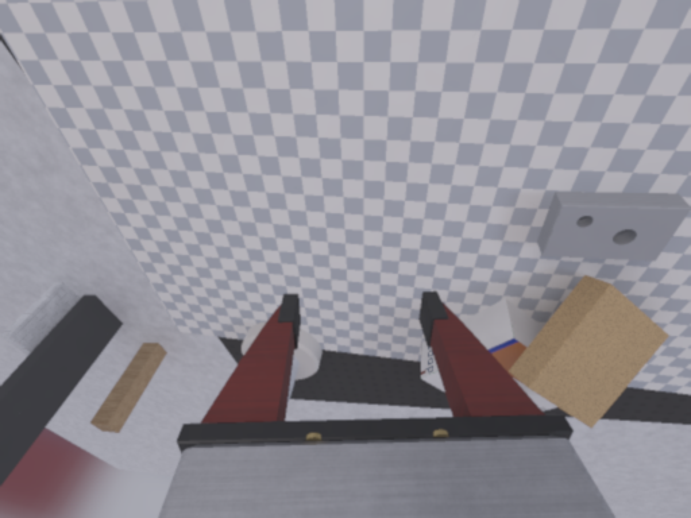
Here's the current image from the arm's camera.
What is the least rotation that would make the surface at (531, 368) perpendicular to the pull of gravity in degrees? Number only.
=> 90
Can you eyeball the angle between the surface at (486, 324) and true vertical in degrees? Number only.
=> 0
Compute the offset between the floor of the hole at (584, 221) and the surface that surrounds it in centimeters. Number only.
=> 0.8
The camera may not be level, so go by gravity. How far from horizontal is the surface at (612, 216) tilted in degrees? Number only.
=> 0
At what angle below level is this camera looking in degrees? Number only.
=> 46
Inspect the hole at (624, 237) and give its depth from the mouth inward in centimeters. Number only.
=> 1.0
